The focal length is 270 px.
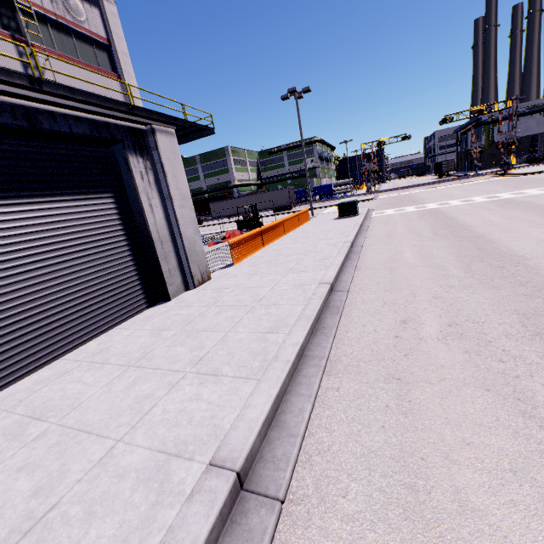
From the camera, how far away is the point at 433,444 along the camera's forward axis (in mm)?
2691

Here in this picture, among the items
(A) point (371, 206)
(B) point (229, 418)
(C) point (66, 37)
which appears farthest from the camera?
(A) point (371, 206)

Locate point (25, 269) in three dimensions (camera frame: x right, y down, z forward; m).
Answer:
(-4.65, -0.06, 5.12)

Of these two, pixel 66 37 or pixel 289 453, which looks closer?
pixel 289 453

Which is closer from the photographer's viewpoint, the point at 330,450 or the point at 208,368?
the point at 330,450

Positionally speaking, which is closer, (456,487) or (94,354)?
(456,487)

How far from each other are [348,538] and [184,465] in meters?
1.58

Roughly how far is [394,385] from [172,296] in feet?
21.4

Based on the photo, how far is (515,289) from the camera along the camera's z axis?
17.8 feet

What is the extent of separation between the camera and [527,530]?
6.43ft

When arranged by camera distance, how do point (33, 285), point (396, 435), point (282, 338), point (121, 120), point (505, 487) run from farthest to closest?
point (121, 120)
point (33, 285)
point (282, 338)
point (396, 435)
point (505, 487)

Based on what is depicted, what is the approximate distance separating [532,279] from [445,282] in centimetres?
156

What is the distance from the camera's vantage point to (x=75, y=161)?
6.09 meters

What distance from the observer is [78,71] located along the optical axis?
14.0 metres

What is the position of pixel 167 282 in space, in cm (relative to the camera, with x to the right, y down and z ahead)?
(-307, 31, 795)

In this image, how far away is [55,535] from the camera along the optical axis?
2258mm

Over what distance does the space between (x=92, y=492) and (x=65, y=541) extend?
1.25 ft

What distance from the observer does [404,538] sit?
2.04 m

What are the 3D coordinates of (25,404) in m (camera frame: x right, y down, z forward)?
(-3.80, 2.04, 4.20)

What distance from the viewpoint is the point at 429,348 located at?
4.14 m

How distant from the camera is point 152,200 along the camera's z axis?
7656 millimetres

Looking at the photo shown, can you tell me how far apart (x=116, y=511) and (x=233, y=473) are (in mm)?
1030

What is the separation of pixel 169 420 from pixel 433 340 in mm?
4013
